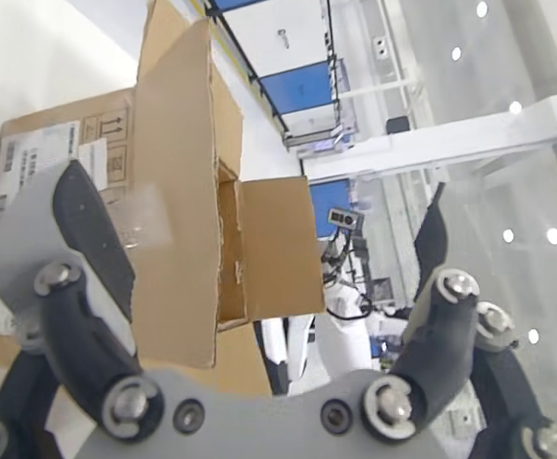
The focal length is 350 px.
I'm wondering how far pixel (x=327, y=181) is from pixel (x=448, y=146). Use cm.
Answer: 255.1
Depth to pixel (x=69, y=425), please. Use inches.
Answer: 16.1
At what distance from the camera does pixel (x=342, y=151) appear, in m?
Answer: 7.318
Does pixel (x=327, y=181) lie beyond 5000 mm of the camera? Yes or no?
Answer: Yes
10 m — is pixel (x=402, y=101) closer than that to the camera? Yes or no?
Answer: Yes
